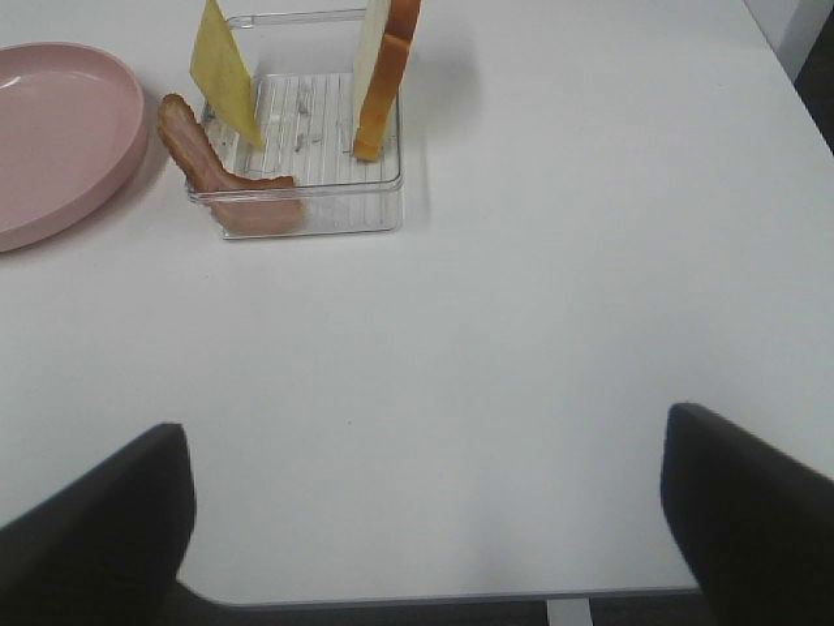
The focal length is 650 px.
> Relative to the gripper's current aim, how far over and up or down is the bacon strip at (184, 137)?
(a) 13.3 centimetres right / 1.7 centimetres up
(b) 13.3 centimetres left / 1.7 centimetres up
b
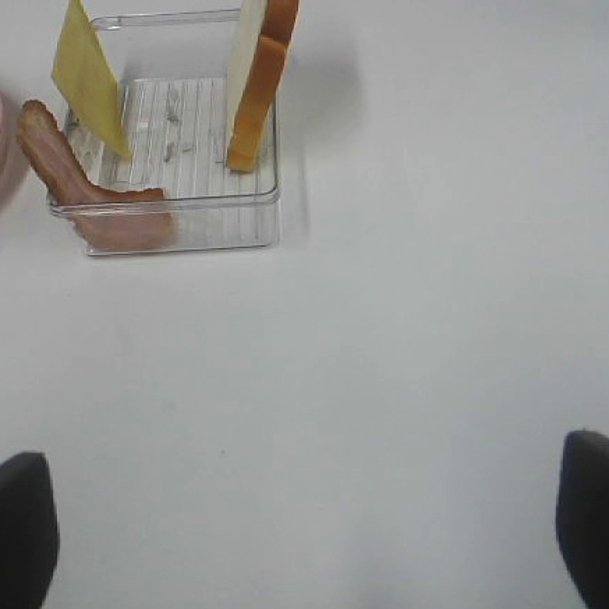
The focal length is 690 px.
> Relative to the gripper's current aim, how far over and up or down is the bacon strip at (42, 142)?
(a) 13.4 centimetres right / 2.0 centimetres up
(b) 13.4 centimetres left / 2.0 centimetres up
b
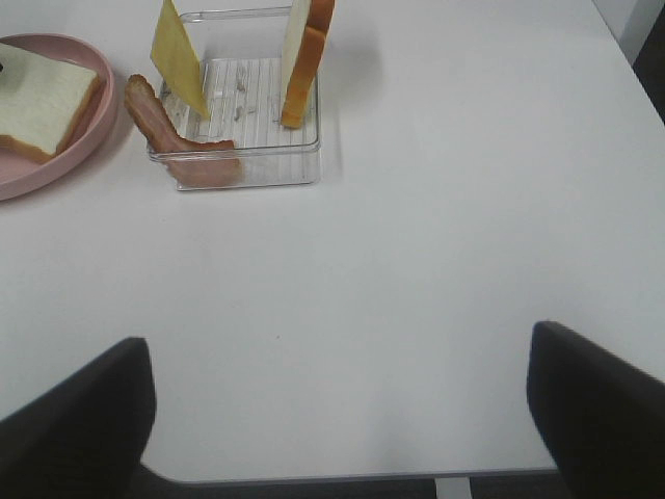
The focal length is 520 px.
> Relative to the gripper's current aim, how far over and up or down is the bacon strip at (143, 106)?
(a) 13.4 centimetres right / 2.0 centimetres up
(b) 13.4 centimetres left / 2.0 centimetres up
b
